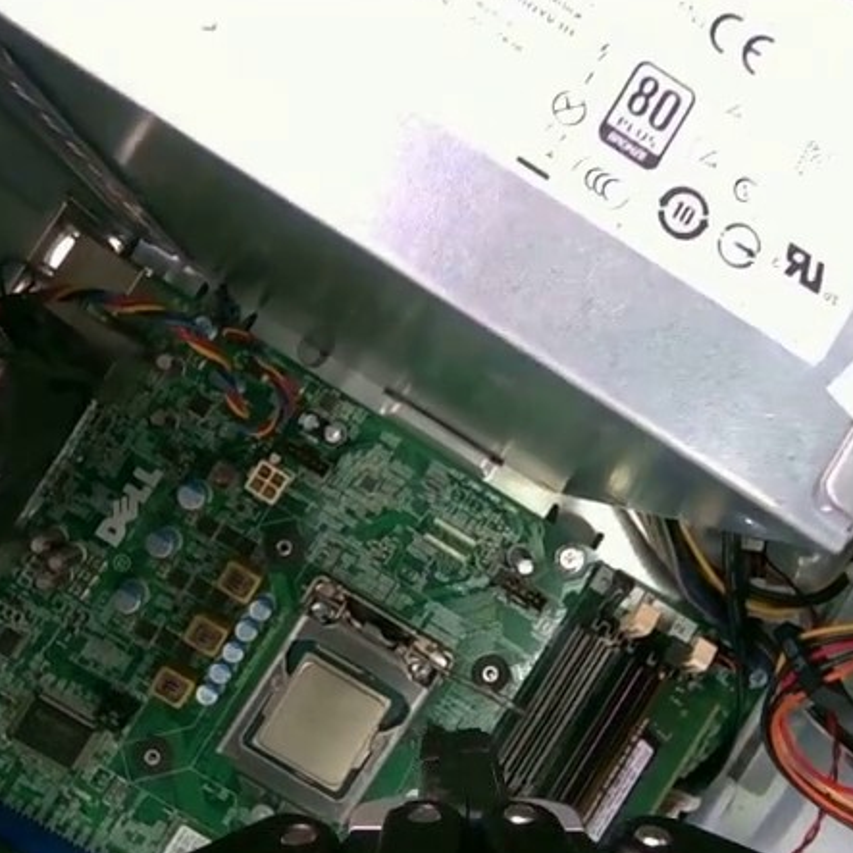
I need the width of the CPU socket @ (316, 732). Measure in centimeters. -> 4.4 cm.
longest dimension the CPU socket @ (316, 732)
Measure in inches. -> 2.5 in.
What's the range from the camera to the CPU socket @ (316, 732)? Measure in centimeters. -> 22.9 cm.
